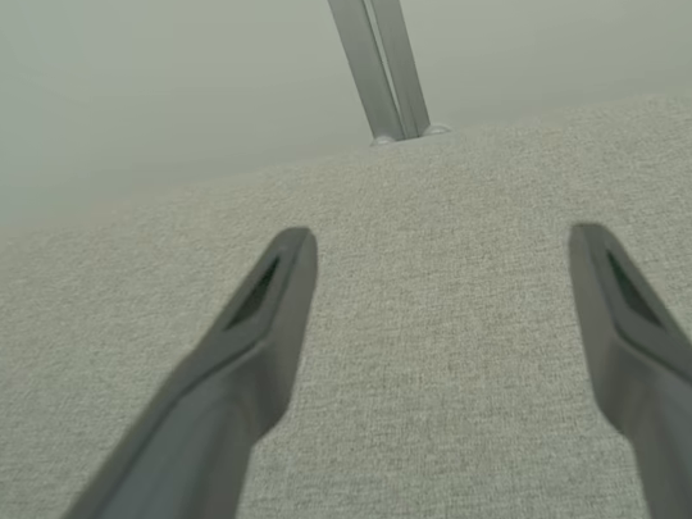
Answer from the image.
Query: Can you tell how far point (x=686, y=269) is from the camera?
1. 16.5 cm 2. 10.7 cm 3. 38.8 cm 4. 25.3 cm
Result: 4.
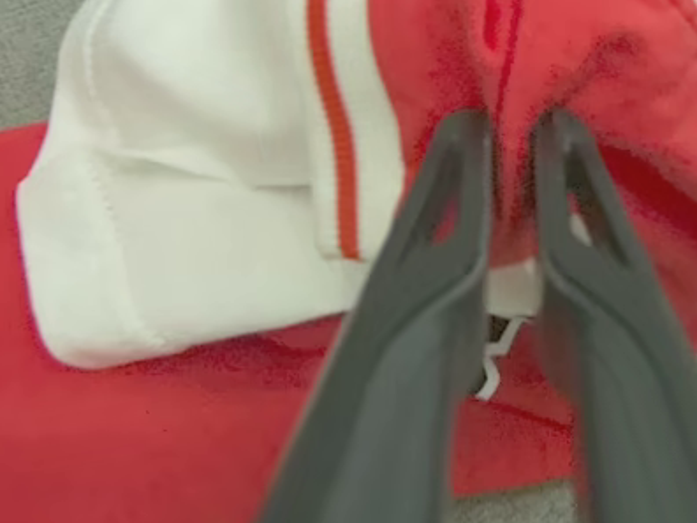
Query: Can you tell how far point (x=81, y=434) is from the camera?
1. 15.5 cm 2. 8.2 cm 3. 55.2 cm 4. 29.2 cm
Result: 1.
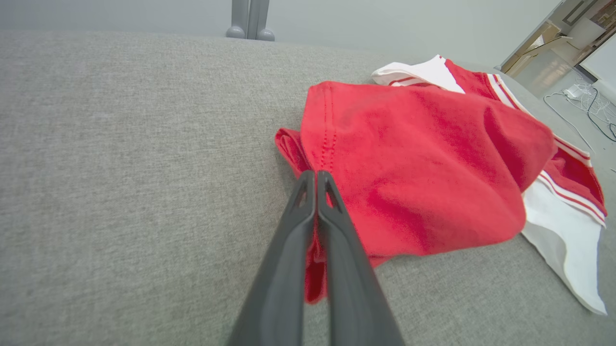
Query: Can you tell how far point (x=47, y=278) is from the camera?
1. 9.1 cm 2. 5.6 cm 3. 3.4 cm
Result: 1.
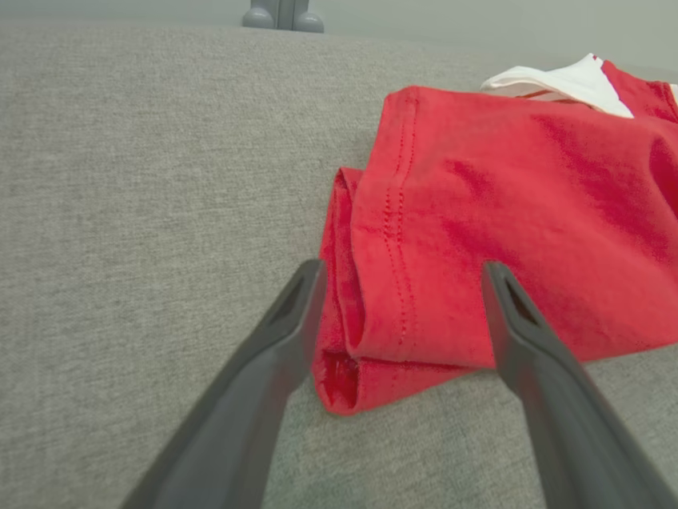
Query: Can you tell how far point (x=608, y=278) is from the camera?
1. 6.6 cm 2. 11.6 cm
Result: 2.
